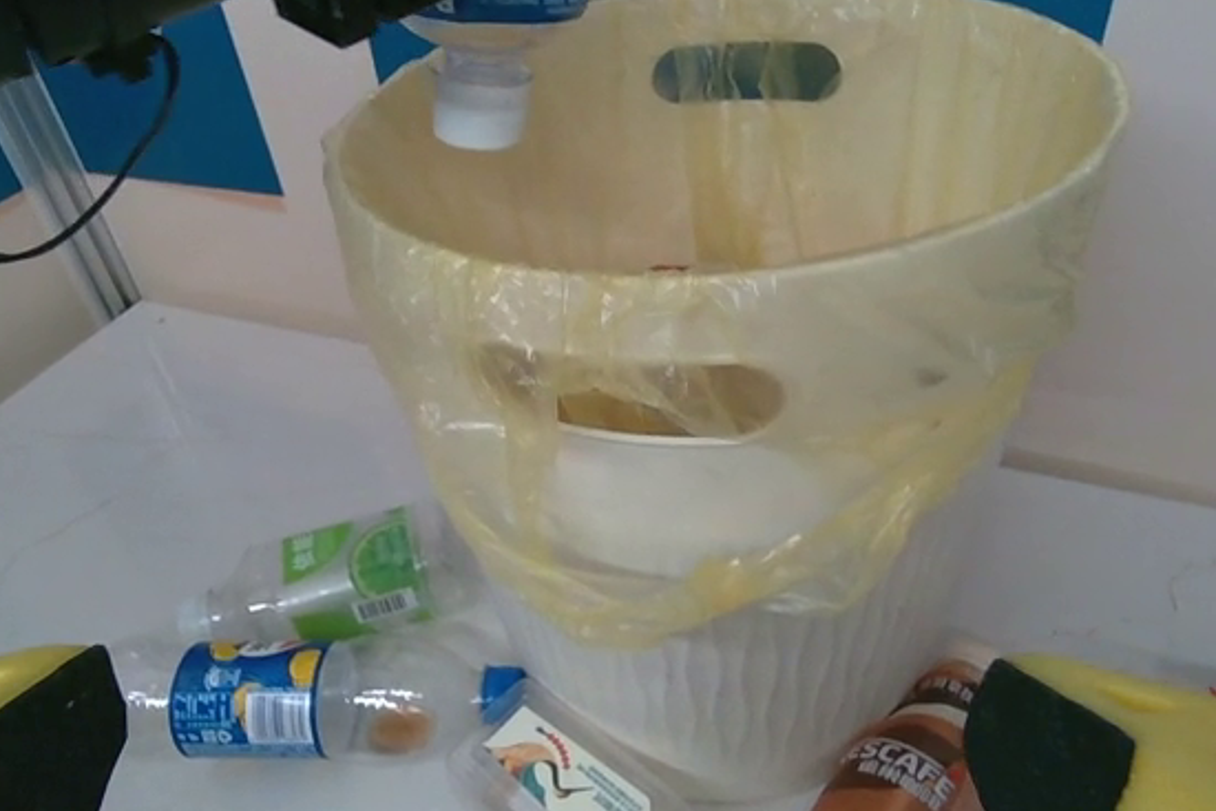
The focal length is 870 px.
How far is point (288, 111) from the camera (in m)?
0.644
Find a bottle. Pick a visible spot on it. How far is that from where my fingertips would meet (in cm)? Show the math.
Where the fingertips would meet: at (543, 692), depth ~ 9.4 cm
Bottle: at (381, 697), depth ~ 42.7 cm
Ahead = object depth - fingertip depth = 42.7 - 9.4 = 33.3 cm
Right of the fingertips ~ -7.5 cm
Down from the fingertips ~ 12.2 cm
Distance = sqrt(ahead**2 + right**2 + down**2) = sqrt(33.3**2 + (-7.5)**2 + 12.2**2) = 36.2 cm
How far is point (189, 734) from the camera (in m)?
0.418
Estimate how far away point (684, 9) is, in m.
0.407
